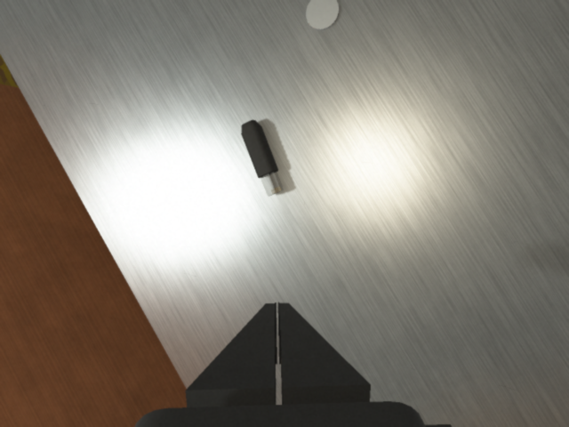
Does the coin lie left or right of the jaws? -> Right.
How far would the fingers have to move in a straight line to touch the plug? Round it. -> 13 cm.
pointing line of jaws within 5 cm of the spot at (x=292, y=102)
Answer yes or no. -> No.
By how much, and which way, is the spot at (x=215, y=149) off to the side of the gripper? Round it. -> Left by 5 cm.
How far are the gripper fingertips from the spot at (x=516, y=207)? Round it. -> 17 cm.
